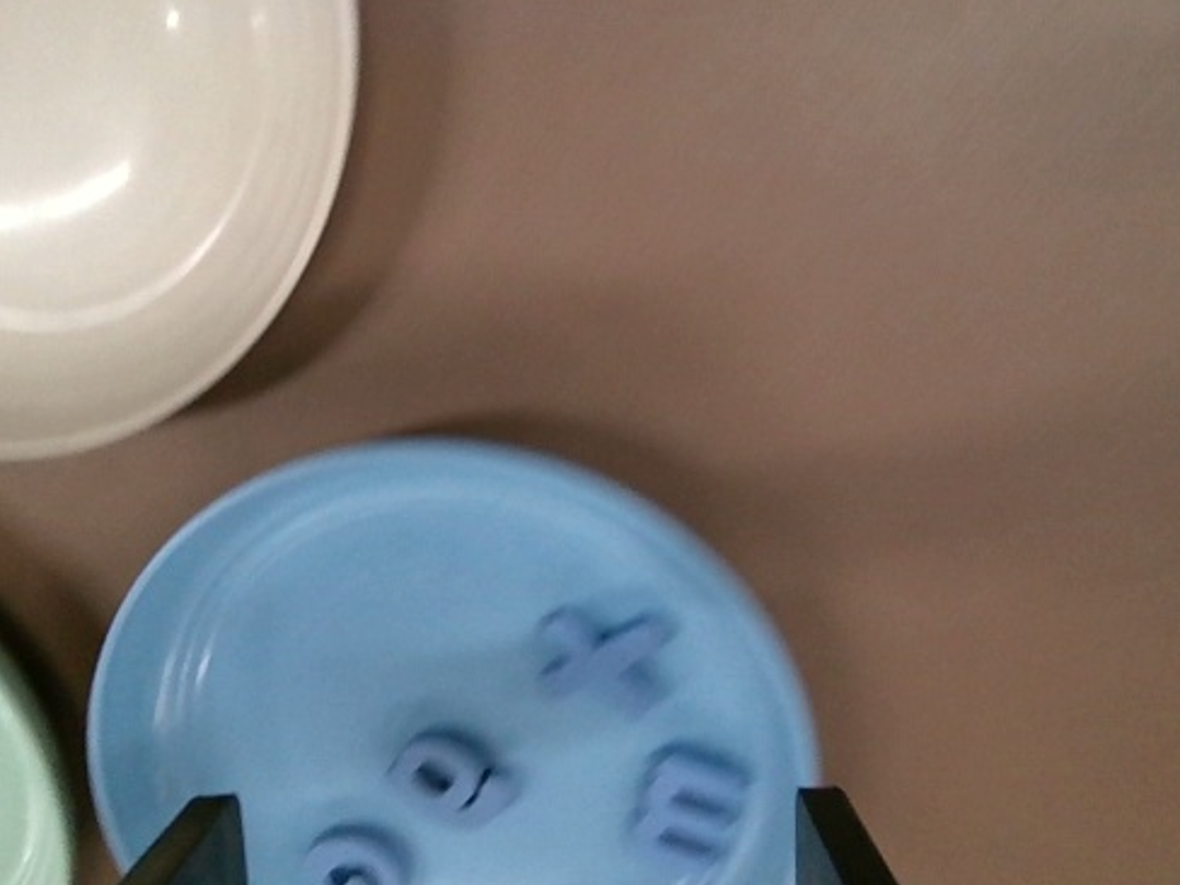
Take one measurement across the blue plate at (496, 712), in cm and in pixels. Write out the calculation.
Actual span ≈ 19.6 cm
Opposite edges: (90, 739), (813, 739)
Span in the image = 813 − 90 = 723 px
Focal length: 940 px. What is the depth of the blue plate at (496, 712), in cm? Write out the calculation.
Distance from the camera = focal length × actual span ÷ span in the image = 940 × 19.6 ÷ 723 = 25.5 cm
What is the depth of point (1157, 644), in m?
0.255
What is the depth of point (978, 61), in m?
0.219
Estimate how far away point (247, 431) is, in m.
0.257
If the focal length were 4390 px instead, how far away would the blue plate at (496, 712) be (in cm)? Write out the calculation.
Distance from the camera = focal length × actual span ÷ span in the image = 4390 × 19.6 ÷ 723 = 119.0 cm
